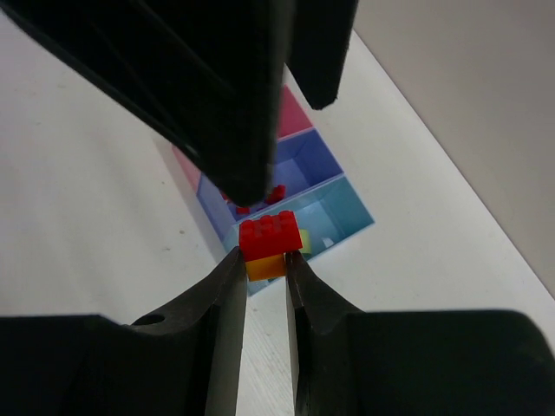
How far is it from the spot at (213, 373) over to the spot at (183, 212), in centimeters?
It's about 37.5 cm.

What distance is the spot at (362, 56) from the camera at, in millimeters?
The spot at (362, 56) sits about 657 mm away.

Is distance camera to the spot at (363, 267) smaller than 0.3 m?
No

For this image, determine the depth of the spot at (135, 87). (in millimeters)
Maybe 80 mm.

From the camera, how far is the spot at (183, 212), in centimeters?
I'd say 42.9 cm.

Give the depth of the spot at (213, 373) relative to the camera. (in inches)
About 2.8 in.

